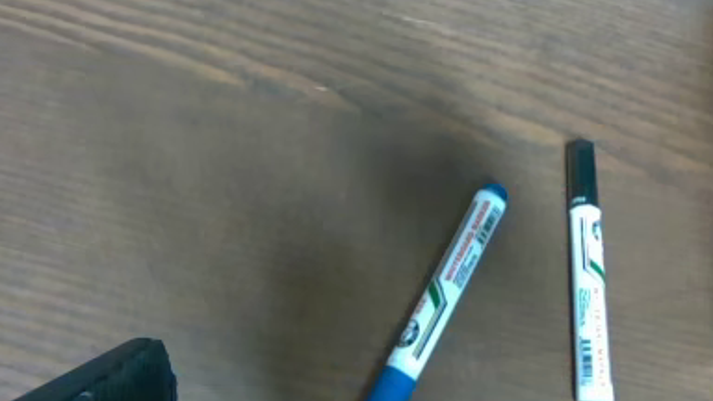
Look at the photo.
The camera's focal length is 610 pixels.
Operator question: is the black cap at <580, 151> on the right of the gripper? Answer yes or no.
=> Yes
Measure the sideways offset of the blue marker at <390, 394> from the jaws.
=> Left by 2.2 cm
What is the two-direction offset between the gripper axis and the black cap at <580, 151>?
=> Right by 7.1 cm; down by 6.4 cm
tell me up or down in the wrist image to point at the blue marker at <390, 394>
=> Down
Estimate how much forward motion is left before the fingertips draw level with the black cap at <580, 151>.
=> Roughly 22.1 cm
